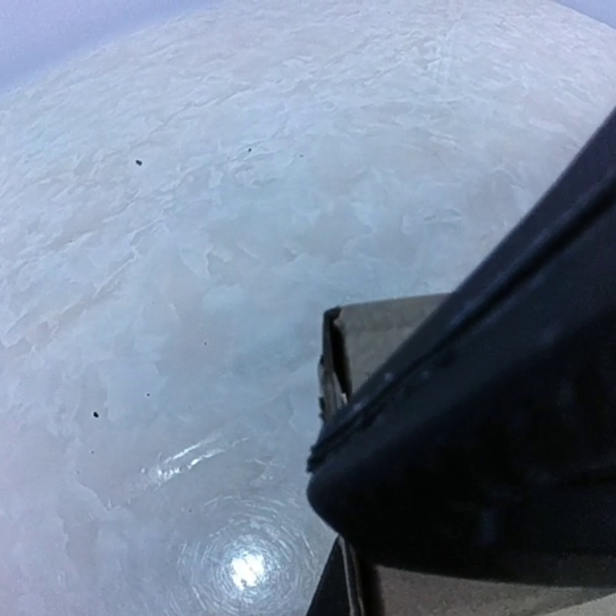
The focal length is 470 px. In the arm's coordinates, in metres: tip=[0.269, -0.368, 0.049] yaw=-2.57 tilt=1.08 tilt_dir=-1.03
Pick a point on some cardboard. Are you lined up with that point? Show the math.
Cardboard: pixel (500, 602)
Going straight down, the gripper lands at: (370, 550)
Offset right in the picture: about 0.039 m
Offset up in the picture: about -0.014 m
Picture right, in the arm's axes = (cos(yaw), sin(yaw)) = (cos(-2.57), sin(-2.57)) = (-0.841, -0.541)
Picture up, in the arm's axes = (-sin(yaw), cos(yaw)) = (0.541, -0.841)
Move = offset right * picture right + offset up * picture up = 0.039 * (-0.841, -0.541) + (-0.014) * (0.541, -0.841) = (-0.040, -0.009) m
Goal = tip + move = (0.269, -0.368) + (-0.040, -0.009) = (0.229, -0.377) m
Length of the move = sqrt((-0.040)^2 + (-0.009)^2) = 0.041 m
Lined up (within 0.02 m)? 0.041 >= 0.02, so no
